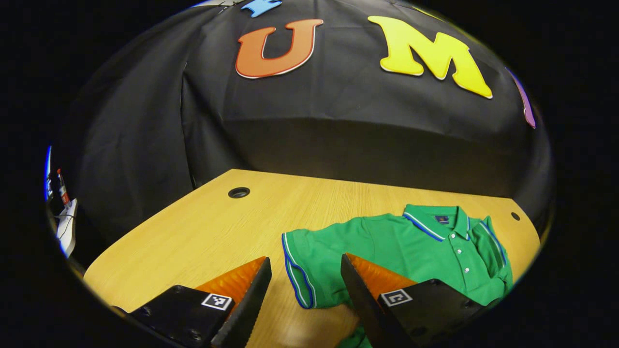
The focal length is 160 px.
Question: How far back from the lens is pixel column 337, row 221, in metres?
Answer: roughly 0.239 metres

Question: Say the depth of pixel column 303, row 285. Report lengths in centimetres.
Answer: roughly 13.2 centimetres

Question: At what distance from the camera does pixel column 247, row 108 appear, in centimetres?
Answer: roughly 34.4 centimetres

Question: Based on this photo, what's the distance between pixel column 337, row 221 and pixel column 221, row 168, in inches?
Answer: roughly 16.1 inches

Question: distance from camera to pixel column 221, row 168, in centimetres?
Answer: roughly 44.7 centimetres

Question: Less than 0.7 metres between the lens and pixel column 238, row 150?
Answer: yes

